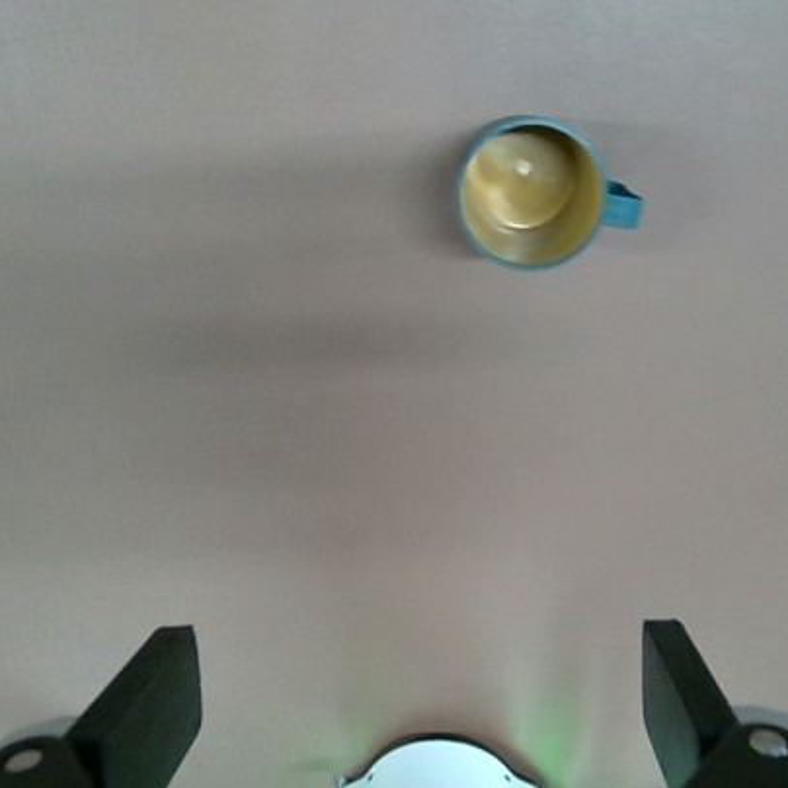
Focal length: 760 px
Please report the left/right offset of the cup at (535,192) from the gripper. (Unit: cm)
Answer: right 5.6 cm
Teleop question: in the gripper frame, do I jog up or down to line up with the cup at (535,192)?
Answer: up
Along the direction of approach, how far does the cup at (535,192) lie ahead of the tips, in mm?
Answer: 343 mm
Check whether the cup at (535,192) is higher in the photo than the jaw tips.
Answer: yes
